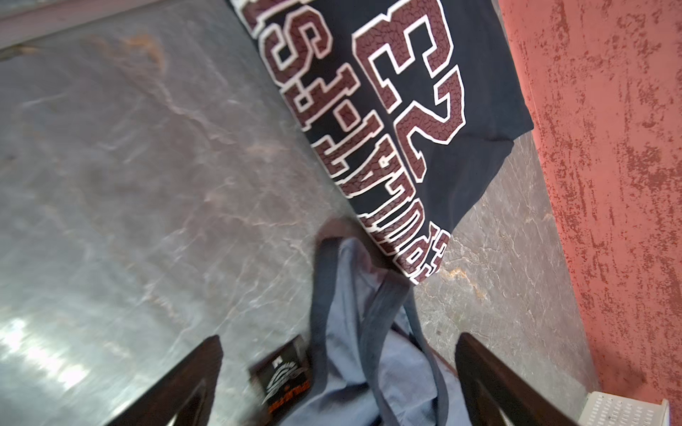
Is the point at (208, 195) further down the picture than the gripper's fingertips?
no
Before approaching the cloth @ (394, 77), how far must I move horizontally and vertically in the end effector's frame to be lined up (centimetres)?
5 centimetres right, then 9 centimetres up
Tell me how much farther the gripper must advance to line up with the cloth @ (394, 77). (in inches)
6 inches
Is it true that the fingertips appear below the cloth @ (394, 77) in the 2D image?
yes
